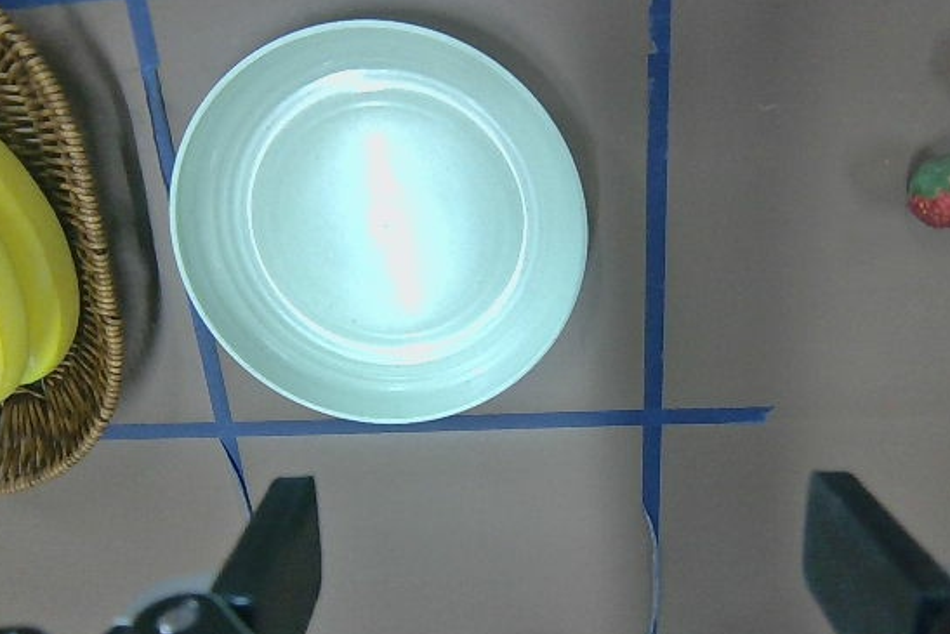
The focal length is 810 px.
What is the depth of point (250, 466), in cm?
46.6
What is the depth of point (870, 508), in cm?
12.7
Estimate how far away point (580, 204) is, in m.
0.37
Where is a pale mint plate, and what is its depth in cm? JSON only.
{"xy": [381, 224], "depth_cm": 39.8}
